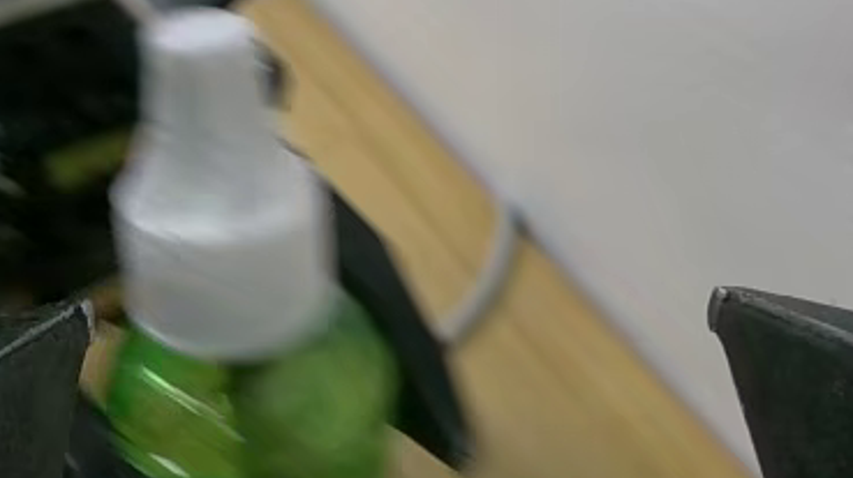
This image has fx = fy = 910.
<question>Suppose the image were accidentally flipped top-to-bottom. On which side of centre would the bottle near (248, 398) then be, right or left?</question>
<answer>left</answer>
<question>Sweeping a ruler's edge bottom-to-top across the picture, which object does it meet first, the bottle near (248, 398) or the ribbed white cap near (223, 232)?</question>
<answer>the bottle</answer>
